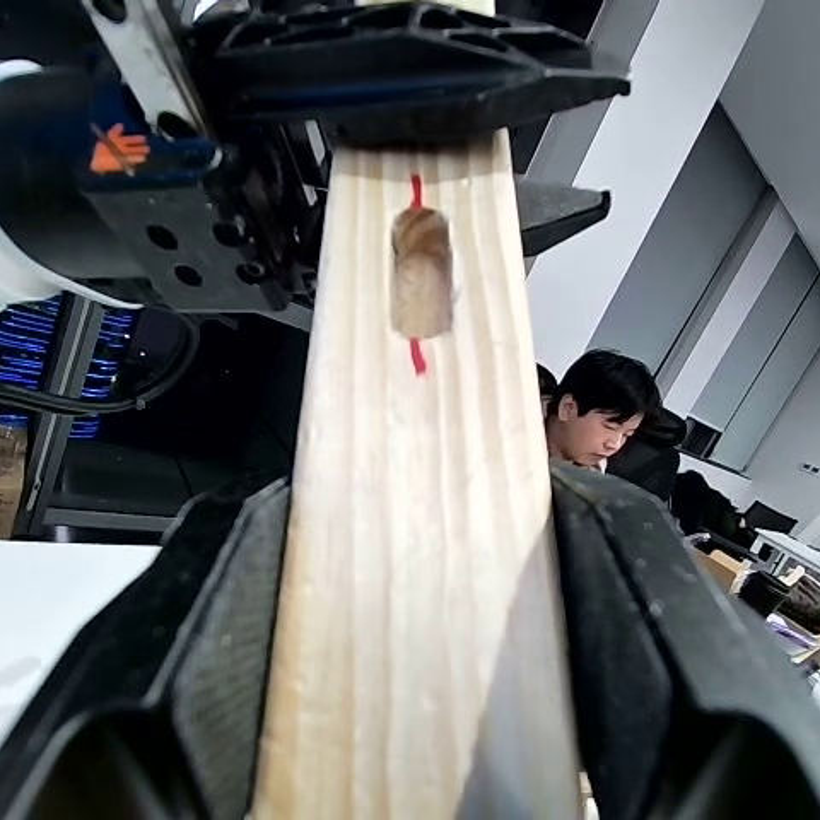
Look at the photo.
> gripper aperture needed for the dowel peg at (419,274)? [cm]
1.1 cm
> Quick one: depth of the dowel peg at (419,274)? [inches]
3.8 in
